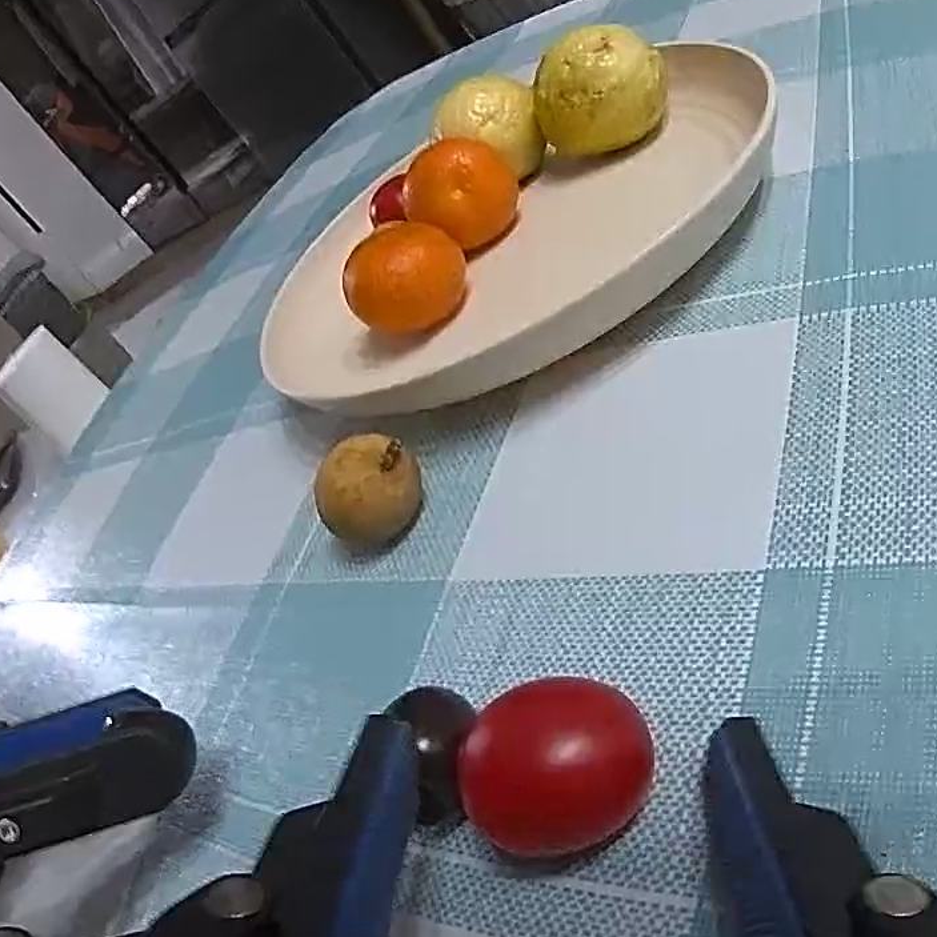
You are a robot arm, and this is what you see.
To guard the brown longan at column 369, row 491 against a sideways collision with the red tomato at column 556, row 784, on which side of the brown longan at column 369, row 491 should a bumper go, left or right? right
After a 90-degree clockwise rotation of the image, is the brown longan at column 369, row 491 positioned above or below the red tomato at column 556, row 784? above
Does a rightward nudge carry the cream plate at column 733, row 181 away from the centre or toward the centre of the image? away from the centre
